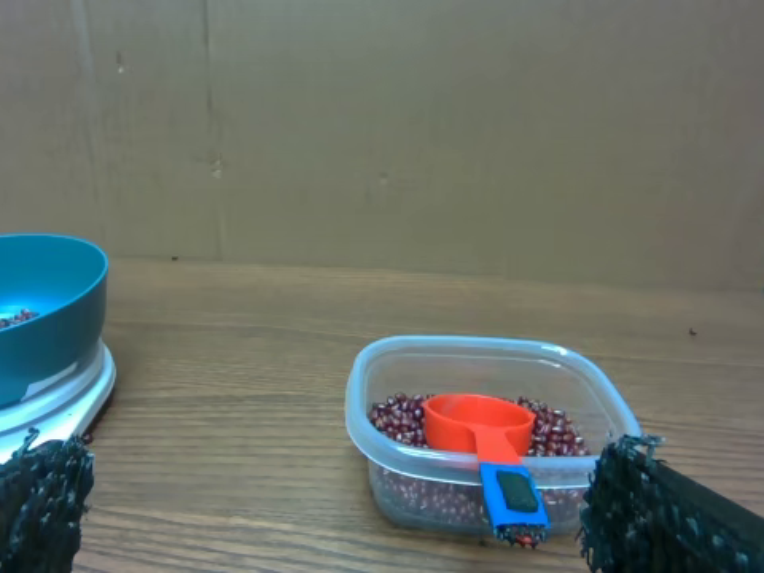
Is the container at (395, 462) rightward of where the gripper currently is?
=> yep
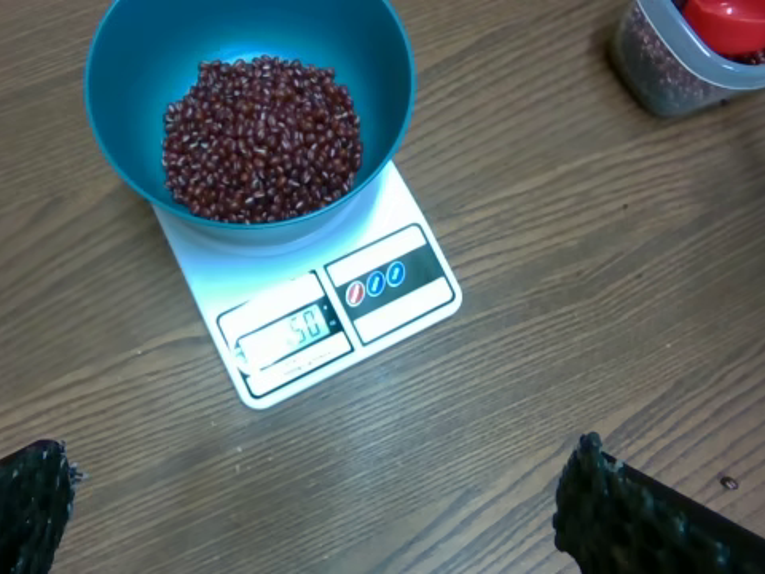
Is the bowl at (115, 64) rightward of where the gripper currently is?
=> nope
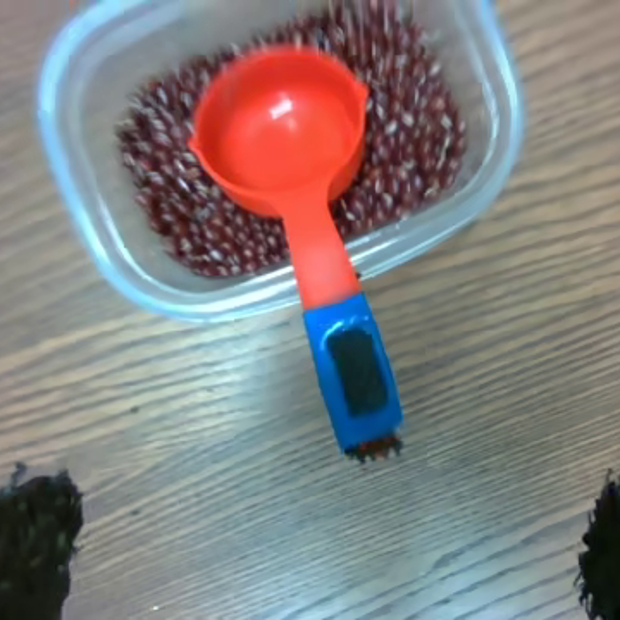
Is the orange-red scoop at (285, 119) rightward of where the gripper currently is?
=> nope
